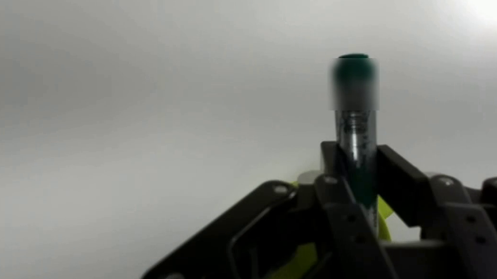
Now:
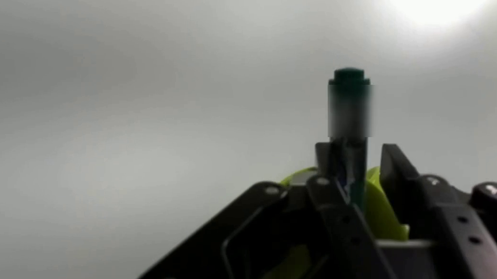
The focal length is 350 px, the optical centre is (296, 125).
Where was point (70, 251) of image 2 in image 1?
[111, 199]
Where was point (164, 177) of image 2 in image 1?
[195, 150]
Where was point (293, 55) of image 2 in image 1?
[334, 50]
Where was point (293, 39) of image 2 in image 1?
[338, 33]
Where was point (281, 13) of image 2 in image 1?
[332, 4]
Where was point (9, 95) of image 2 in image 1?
[78, 57]
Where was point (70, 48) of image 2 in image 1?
[133, 19]
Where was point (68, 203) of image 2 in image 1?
[114, 159]
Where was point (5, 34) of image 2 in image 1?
[80, 0]
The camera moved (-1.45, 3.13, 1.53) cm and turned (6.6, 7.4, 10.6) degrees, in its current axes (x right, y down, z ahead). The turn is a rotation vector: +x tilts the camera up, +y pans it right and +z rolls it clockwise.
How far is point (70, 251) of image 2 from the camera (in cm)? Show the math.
In image 1: (111, 199)
Lens distortion: small
With the camera's turn undone = (111, 199) rotated by (-6.6, -7.4, -10.6) degrees = (63, 292)
Shift in y = 292 − 251 = 41 px
Pixels from centre = 292 − 125 = 167 px
Depth = (focal length × move down − pixels from centre × move ahead) ÷ shift = (350 × 3.13 − 167 × 1.53) ÷ 41 = (1095.5 − 255.51) ÷ 41 = 839.99 ÷ 41 = 20.5 cm
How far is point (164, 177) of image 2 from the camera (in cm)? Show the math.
In image 1: (195, 150)
Lens distortion: small
With the camera's turn undone = (195, 150) rotated by (-6.6, -7.4, -10.6) degrees = (152, 217)
Shift in y = 217 − 177 = 40 px
Pixels from centre = 217 − 125 = 92 px
Depth = (focal length × move down − pixels from centre × move ahead) ÷ shift = (350 × 3.13 − 92 × 1.53) ÷ 40 = (1095.5 − 140.76) ÷ 40 = 954.74 ÷ 40 = 23.9 cm
